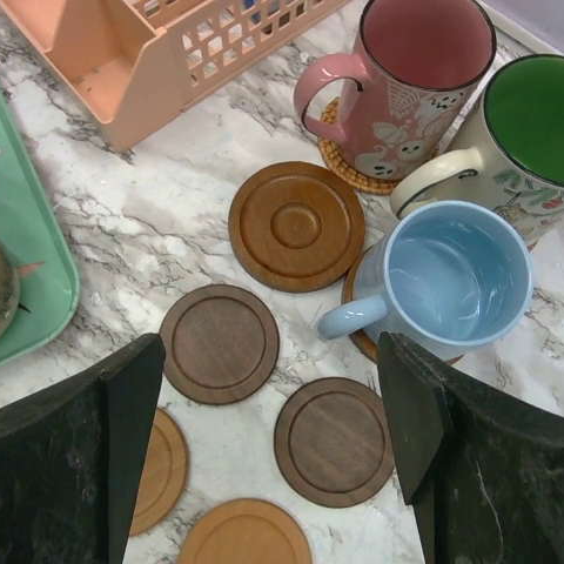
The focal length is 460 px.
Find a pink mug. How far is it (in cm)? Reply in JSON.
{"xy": [423, 53], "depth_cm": 32.7}
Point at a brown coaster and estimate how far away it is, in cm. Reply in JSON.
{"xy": [220, 334], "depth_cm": 34.5}
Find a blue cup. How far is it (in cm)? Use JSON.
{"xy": [447, 281], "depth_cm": 35.4}
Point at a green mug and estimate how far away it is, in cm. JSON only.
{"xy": [549, 135], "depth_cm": 34.5}
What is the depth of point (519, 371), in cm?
36.0
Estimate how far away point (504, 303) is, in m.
0.30
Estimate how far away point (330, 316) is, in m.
0.28
